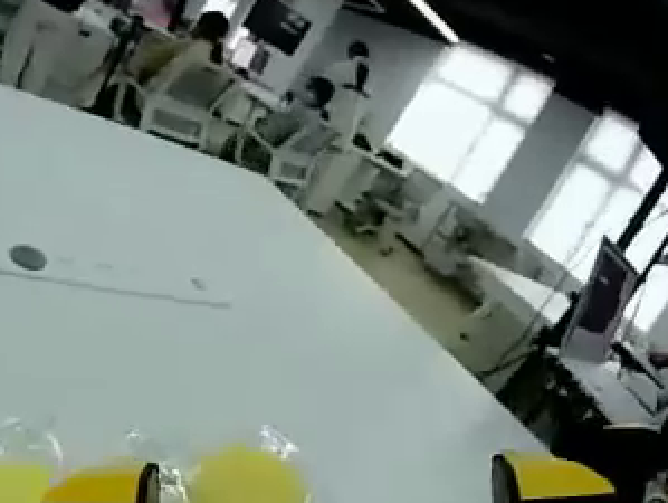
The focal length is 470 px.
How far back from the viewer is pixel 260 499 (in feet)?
0.892

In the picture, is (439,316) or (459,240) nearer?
(439,316)

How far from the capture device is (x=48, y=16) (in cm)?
201.5

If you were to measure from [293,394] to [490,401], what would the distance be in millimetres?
421

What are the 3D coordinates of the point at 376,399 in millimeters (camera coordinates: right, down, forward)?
(52, 178, 553)

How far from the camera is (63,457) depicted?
24.7cm

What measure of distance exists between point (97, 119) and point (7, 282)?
64.9 cm

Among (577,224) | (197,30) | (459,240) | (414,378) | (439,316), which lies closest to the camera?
(414,378)

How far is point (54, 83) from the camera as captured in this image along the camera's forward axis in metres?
2.413

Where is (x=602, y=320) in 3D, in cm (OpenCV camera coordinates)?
(57.7, 15.0, 89.5)

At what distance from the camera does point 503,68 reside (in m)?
5.255

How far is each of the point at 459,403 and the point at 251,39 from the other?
3546 millimetres

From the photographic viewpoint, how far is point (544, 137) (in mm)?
4860

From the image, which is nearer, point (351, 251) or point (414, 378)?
point (414, 378)

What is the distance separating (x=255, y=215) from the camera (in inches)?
36.23

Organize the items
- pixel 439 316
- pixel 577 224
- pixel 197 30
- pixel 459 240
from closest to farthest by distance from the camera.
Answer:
pixel 197 30
pixel 439 316
pixel 577 224
pixel 459 240

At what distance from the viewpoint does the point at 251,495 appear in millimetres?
271

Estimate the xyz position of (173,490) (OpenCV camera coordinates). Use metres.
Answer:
(-0.109, 0.164, 0.281)

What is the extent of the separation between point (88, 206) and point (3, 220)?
14.6 cm

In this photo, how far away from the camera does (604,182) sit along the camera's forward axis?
4.368 m

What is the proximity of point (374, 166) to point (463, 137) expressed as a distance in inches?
51.71

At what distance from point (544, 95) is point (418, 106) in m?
1.633

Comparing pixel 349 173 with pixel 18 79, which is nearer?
pixel 18 79
